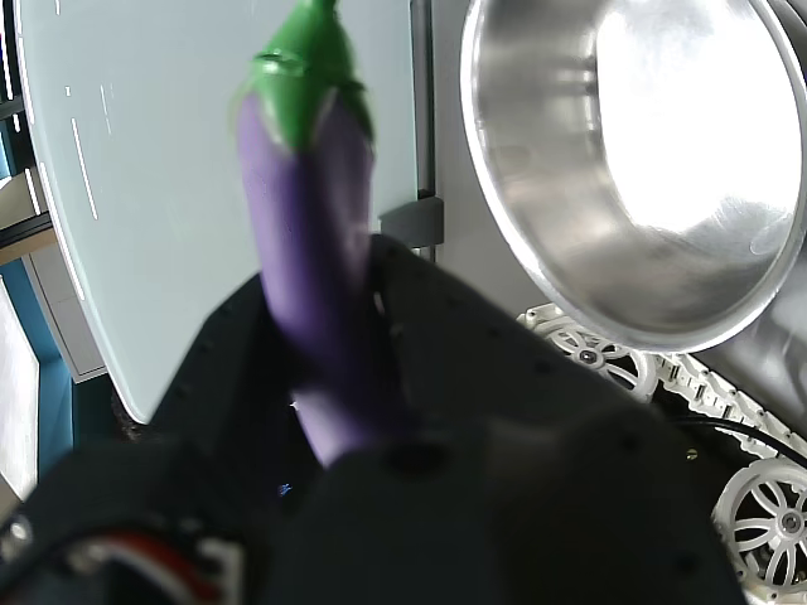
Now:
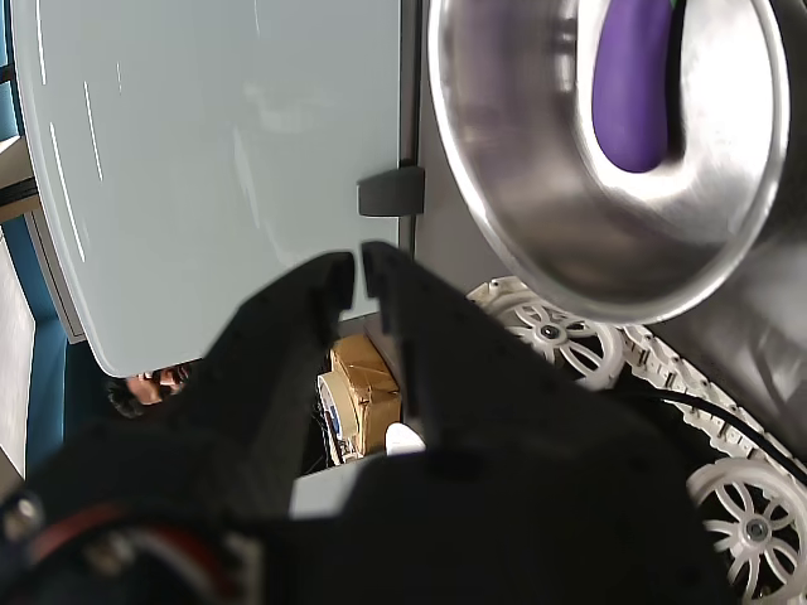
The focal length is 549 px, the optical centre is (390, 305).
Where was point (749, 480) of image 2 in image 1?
[780, 478]
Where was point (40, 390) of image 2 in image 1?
[49, 430]
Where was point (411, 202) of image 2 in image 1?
[431, 232]
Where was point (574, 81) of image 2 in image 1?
[598, 120]
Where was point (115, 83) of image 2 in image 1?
[132, 131]
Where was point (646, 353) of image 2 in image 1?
[676, 368]
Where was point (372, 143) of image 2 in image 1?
[390, 177]
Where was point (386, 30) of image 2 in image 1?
[398, 65]
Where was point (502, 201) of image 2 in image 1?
[542, 239]
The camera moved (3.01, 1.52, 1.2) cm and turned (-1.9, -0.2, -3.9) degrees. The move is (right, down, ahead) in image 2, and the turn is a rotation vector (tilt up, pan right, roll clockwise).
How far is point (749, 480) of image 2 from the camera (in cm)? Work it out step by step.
Same point in image 1: (780, 478)
Lens distortion: too large to triangulate
Depth by eye ≈ 22.5 cm
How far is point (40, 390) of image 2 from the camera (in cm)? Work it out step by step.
Same point in image 1: (49, 430)
Lens distortion: too large to triangulate
Depth by eye ≈ 389.5 cm
